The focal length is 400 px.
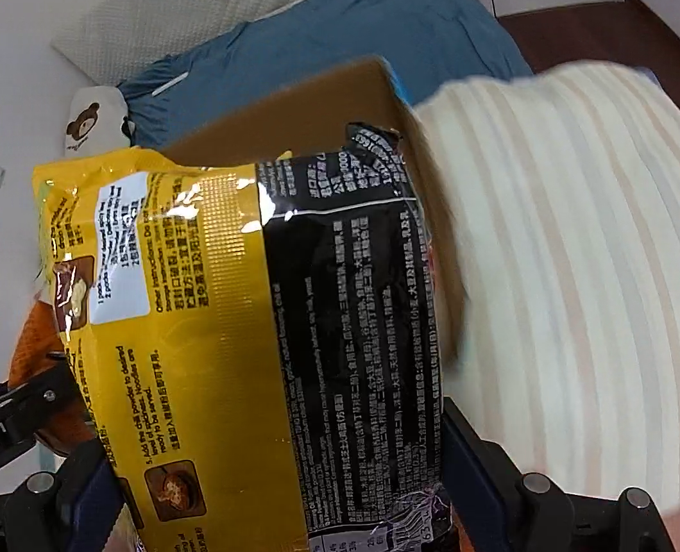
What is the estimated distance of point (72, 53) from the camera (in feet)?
4.241

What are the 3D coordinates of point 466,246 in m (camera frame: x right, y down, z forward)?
(0.113, -0.026, 0.340)

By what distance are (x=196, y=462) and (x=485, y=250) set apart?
0.305m

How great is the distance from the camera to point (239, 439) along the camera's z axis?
80 millimetres

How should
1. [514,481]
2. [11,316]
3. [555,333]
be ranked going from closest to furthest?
[514,481], [555,333], [11,316]

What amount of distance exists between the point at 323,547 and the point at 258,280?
7.4 cm

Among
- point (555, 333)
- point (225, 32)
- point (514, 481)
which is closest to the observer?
point (514, 481)

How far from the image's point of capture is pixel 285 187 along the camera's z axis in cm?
8.3

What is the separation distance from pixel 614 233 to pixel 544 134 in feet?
0.370

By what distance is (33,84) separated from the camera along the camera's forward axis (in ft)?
3.675

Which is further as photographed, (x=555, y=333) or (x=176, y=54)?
(x=176, y=54)

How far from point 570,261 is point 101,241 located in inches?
12.99

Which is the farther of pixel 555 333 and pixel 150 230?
pixel 555 333

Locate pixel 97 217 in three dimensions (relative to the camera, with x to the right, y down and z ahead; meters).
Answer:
(-0.055, -0.014, 0.079)

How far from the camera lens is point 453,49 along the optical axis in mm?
934

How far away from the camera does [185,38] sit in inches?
55.71

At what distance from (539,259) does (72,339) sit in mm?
327

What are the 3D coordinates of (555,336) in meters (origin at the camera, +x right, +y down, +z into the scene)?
(0.178, 0.046, 0.287)

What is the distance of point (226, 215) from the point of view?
0.079m

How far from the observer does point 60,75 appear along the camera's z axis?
1260mm

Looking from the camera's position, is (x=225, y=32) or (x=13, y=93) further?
(x=225, y=32)

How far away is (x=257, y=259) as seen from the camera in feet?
0.261

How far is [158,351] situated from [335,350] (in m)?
0.038
